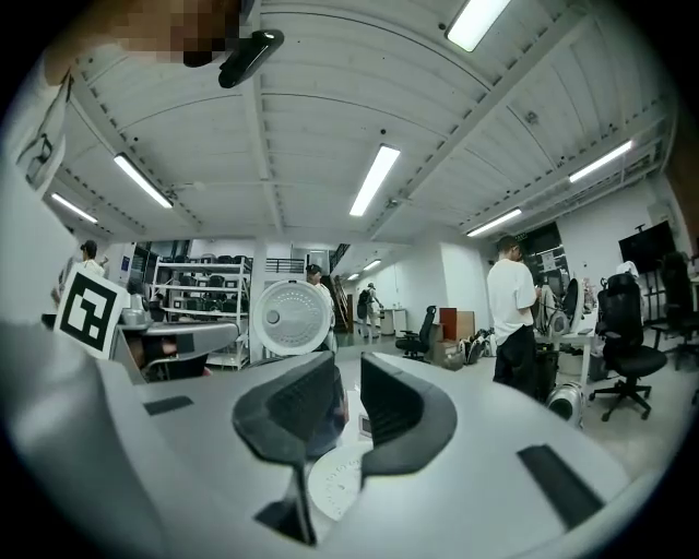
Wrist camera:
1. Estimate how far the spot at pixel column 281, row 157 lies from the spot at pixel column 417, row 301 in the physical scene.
It comes to 378.9 centimeters.
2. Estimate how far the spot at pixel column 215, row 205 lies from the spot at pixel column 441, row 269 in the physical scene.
It comes to 448.3 centimeters.
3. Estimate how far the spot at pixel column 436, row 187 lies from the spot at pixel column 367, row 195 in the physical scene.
It comes to 124.7 centimeters.
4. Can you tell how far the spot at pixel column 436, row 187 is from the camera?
Looks like 222.3 centimeters.
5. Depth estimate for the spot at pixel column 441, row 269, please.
Its depth is about 309.1 centimeters.
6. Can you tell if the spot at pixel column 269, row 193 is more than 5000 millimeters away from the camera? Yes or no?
no
